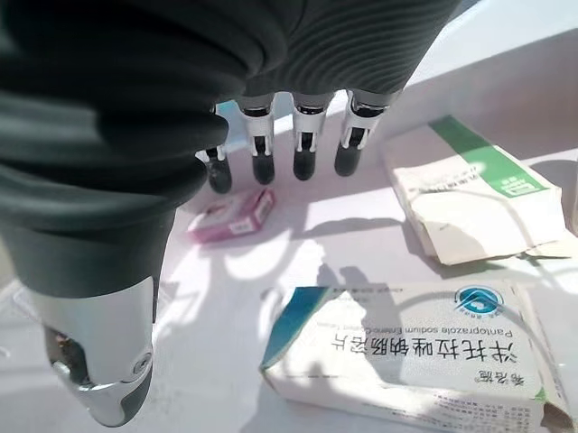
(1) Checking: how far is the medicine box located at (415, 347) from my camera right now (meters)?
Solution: Roughly 0.13 meters.
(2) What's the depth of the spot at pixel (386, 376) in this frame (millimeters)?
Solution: 130 millimeters from the camera.
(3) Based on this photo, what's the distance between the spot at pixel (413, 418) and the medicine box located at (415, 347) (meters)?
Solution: About 0.04 meters.
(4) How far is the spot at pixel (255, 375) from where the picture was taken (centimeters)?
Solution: Maybe 20 centimeters.
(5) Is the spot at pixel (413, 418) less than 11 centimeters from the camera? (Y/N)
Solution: N
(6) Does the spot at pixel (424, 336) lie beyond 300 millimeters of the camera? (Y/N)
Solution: N
